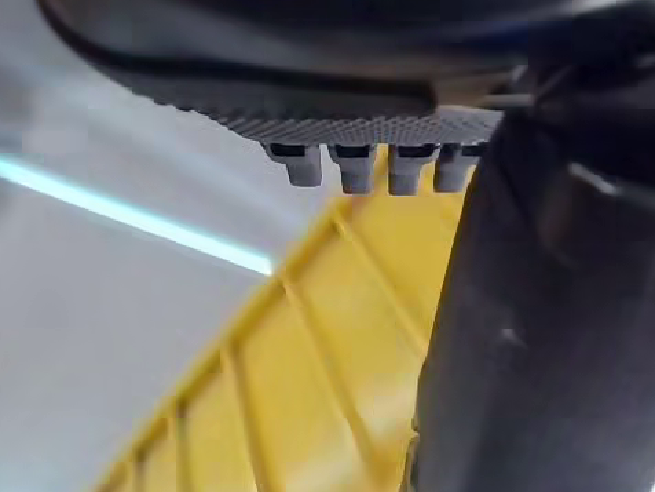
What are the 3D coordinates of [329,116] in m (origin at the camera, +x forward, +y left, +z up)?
(0.067, -0.001, 0.021)

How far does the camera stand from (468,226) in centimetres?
6.1

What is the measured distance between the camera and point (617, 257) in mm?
47

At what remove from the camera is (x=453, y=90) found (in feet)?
0.183

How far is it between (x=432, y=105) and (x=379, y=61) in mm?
12

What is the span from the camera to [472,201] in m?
0.061

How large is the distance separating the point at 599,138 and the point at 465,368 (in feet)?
0.123

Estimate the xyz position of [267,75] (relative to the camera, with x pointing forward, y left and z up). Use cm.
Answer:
(5.6, 0.8, 2.3)

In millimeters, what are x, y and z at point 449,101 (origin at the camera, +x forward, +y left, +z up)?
(59, -18, 21)

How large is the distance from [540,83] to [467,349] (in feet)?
0.129

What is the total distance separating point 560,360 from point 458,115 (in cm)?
3.9

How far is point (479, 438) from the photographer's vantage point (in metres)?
0.059

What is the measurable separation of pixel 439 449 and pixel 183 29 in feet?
0.228

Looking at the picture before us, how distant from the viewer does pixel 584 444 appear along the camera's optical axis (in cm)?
5.1

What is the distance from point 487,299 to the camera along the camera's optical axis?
0.190ft

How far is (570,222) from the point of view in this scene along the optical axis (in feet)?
0.159

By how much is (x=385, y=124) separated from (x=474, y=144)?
0.095ft

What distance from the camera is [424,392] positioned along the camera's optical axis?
0.224 ft
